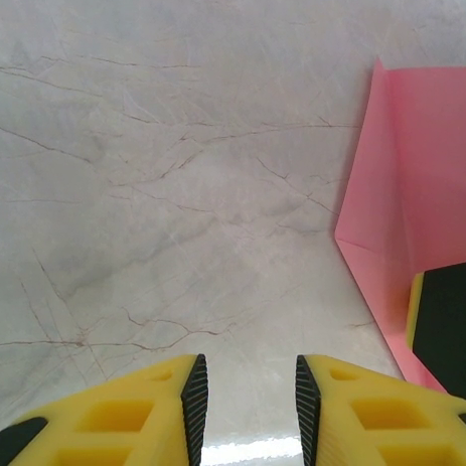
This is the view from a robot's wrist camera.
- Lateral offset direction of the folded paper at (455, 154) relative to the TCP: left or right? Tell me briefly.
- Right, as far as I can tell.
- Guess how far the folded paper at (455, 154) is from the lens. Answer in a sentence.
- The folded paper at (455, 154) sits about 198 millimetres away.
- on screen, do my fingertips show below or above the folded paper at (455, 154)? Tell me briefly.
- In the image, the fingertips are below the folded paper at (455, 154).
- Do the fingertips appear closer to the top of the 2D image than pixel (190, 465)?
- Yes.
